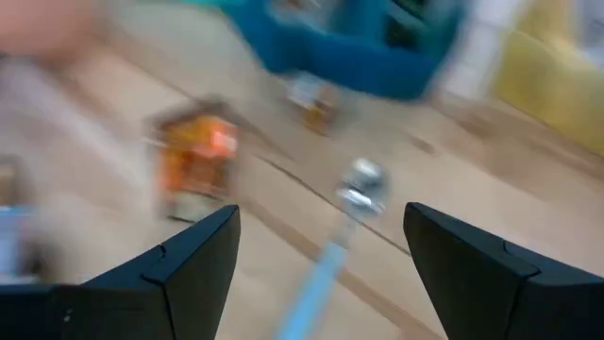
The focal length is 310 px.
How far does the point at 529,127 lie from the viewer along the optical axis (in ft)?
0.798

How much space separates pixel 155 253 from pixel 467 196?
225mm

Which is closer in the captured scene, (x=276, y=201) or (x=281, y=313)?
(x=281, y=313)

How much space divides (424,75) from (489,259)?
0.621 feet

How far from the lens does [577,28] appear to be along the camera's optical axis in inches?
7.82

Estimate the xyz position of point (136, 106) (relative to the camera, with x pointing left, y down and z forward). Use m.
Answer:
(0.175, -0.065, 0.326)

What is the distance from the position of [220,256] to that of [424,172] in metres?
0.199

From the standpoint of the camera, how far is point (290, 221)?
245 mm

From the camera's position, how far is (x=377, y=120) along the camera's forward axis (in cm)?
26.9

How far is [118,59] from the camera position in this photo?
14.24 inches

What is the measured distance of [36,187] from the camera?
0.995ft

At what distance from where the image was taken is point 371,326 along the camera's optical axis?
0.206 meters

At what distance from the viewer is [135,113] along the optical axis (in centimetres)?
32.2

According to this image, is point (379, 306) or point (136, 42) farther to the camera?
point (136, 42)

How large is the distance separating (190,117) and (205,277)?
0.836 ft

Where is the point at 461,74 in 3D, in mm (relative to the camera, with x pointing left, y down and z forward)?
(-145, -84, 274)
